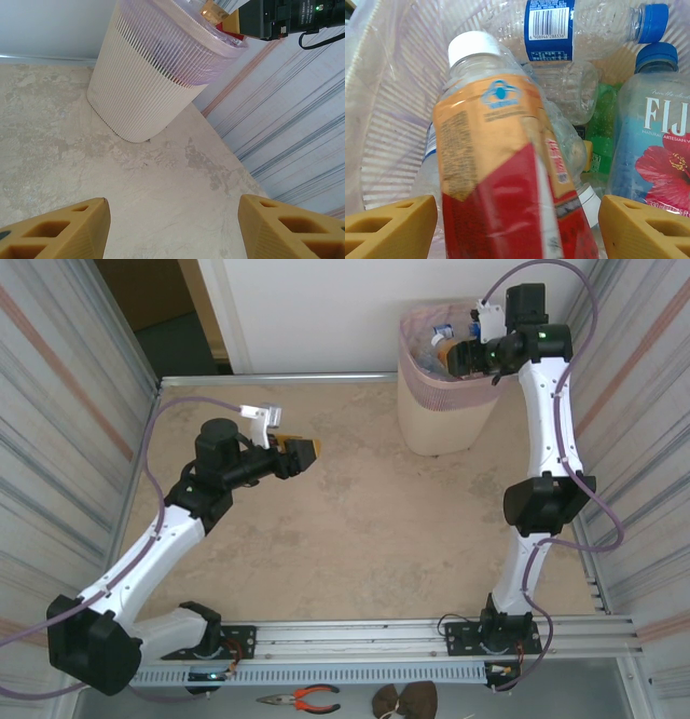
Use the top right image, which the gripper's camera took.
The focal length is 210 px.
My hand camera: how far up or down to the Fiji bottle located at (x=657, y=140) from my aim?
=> Up by 0.4 cm
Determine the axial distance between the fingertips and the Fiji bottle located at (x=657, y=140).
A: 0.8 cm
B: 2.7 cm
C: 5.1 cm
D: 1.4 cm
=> C
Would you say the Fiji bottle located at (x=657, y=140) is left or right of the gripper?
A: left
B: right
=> B
